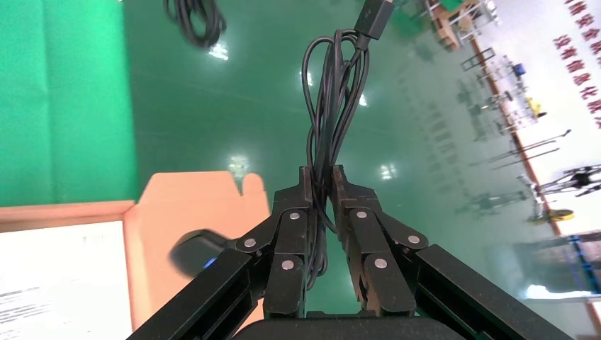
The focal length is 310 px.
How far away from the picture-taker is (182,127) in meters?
0.58

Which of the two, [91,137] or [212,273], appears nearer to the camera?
[212,273]

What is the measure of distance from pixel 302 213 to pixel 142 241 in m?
0.39

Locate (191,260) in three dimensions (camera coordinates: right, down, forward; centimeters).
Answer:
(-16.6, 13.0, 46.2)

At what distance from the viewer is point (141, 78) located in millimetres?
561

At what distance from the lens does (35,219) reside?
38.8 cm

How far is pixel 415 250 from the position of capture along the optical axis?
96 millimetres

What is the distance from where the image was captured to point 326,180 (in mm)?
152

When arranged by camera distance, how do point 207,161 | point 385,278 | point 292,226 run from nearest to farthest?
1. point 385,278
2. point 292,226
3. point 207,161

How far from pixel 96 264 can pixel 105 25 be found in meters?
0.42

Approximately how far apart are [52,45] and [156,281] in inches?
15.84

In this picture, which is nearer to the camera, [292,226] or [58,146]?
[292,226]

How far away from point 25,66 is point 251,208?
0.40 metres

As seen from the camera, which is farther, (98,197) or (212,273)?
(98,197)

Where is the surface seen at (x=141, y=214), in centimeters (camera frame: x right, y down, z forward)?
(-23.0, 5.9, 43.9)

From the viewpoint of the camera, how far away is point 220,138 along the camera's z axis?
639 millimetres

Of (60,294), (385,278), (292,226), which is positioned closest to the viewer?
(385,278)

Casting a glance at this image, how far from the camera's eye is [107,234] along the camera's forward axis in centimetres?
43.8

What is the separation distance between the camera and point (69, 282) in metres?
0.39

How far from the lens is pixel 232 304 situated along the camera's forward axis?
0.09 m

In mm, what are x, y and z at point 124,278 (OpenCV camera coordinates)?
(-252, 148, 433)

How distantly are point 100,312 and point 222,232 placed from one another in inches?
7.56

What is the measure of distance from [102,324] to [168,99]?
38.5cm
